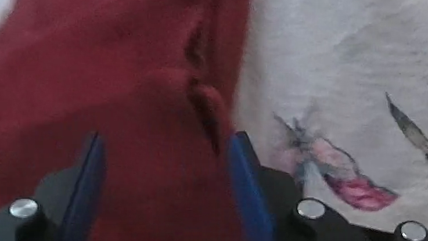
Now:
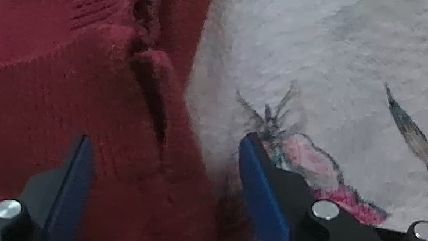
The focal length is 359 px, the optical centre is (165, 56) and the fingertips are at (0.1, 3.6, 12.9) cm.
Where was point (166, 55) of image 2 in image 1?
[215, 88]
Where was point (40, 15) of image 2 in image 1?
[104, 62]
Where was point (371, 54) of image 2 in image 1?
[373, 71]
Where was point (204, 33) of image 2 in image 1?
[243, 66]
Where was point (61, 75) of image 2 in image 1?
[130, 112]
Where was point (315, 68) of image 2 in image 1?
[331, 87]
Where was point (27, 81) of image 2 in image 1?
[98, 118]
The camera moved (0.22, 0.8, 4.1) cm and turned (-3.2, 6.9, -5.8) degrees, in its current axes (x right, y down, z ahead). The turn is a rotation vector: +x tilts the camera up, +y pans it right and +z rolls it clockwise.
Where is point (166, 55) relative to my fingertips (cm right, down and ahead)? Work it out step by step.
Match in image 1: (215, 88)
Lens distortion: too large to triangulate
Estimated depth ≈ 14.9 cm
Right of the camera = (x − centre x) × depth / focal length = (166 − 165) × 14.9 / 359 = 0.0 cm
Down from the camera = (y − centre y) × depth / focal length = (55 − 56) × 14.9 / 359 = 0.0 cm
Offset = (right, down, depth) − fingertips = (0.0, 0.0, 14.9) − (0.1, 3.6, 12.9) = (-0.1, -3.6, 2.0) cm
If I closed now, would that point be between the fingertips? no
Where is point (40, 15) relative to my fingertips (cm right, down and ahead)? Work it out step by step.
Match in image 1: (104, 62)
Lens distortion: too large to triangulate
Estimated depth ≈ 21.8 cm
Right of the camera ≈ -7.9 cm
Down from the camera ≈ -2.6 cm
Offset = (right, down, depth) − fingertips = (-7.9, -2.6, 21.8) − (0.1, 3.6, 12.9) = (-8.0, -6.2, 8.9) cm
If I closed now, would that point be between the fingertips? no
